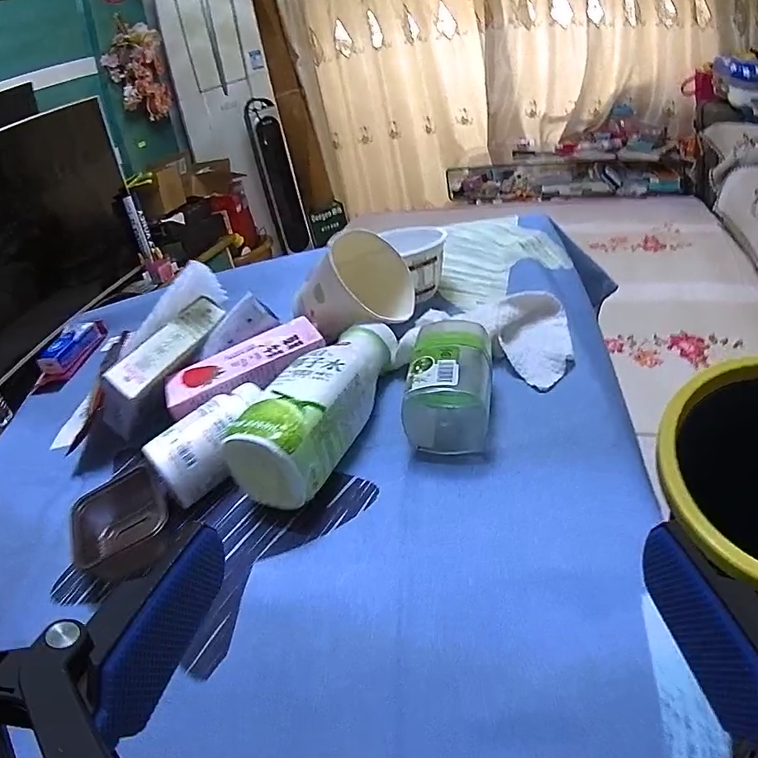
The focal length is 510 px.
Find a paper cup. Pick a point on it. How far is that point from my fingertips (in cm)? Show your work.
Where the fingertips would meet: at (436, 527), depth ≈ 12.9 cm
Paper cup: at (361, 280), depth ≈ 35.9 cm
Ahead = object depth - fingertip depth = 35.9 - 12.9 = 23.0 cm
Right of the fingertips ≈ -5.2 cm
Down from the fingertips ≈ -11.3 cm
Straight-line distance = √(ahead² + right² + down²) = √(23.0² + (-5.2)² + (-11.3)²) = 26.1 cm
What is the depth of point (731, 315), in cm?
126.3
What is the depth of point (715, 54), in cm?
196.9
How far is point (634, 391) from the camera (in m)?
1.087
